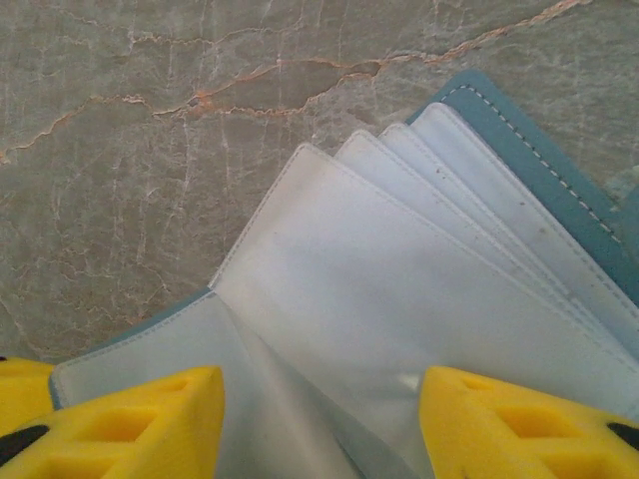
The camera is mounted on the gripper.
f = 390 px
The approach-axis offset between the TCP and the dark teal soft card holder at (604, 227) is 0.8 centimetres.
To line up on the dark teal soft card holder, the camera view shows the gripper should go up.
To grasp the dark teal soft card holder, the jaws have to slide right.
